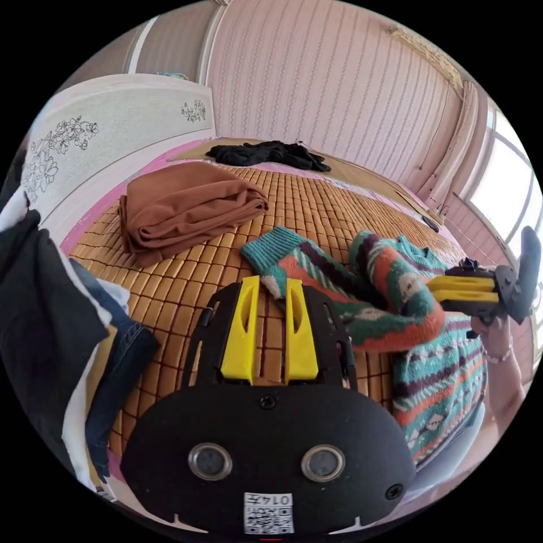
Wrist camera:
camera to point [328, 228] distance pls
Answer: About 378 millimeters.
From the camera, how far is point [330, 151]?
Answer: About 1327 millimeters.
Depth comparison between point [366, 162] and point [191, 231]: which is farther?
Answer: Point [366, 162].
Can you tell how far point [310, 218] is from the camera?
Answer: About 394 millimeters.
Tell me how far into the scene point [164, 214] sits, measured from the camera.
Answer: About 195 millimeters.
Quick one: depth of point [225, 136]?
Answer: About 1248 millimeters.
